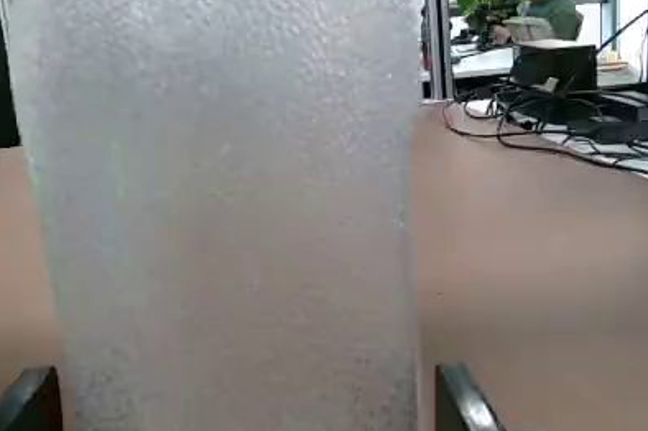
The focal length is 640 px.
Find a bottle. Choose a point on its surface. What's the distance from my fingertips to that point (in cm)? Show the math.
Where the fingertips would meet: at (253, 374), depth ≈ 15.6 cm
Bottle: at (214, 25), depth ≈ 10.5 cm
Ahead = object depth - fingertip depth = 10.5 - 15.6 = -5.1 cm
Right of the fingertips ≈ -0.4 cm
Down from the fingertips ≈ -7.5 cm
Distance = √(ahead² + right² + down²) = √((-5.1)² + (-0.4)² + (-7.5)²) = 9.1 cm
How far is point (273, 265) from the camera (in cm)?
11.6
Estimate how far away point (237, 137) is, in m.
0.109
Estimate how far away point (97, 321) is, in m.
0.122
